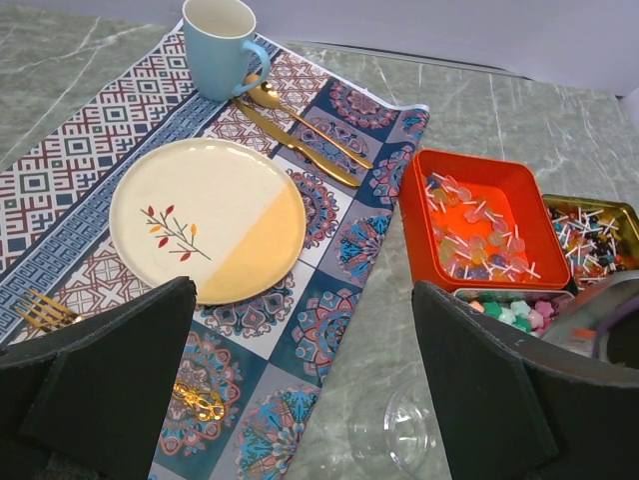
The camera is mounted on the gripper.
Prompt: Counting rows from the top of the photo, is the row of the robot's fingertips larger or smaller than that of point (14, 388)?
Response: smaller

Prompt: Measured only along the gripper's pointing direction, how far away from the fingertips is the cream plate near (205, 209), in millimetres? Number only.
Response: 222

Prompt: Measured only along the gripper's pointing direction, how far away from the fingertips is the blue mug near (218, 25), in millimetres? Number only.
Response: 425

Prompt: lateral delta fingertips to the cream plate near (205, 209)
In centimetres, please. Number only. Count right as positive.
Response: -12.3

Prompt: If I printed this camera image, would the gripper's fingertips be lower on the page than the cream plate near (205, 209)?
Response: yes

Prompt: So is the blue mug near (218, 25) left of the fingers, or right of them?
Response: left

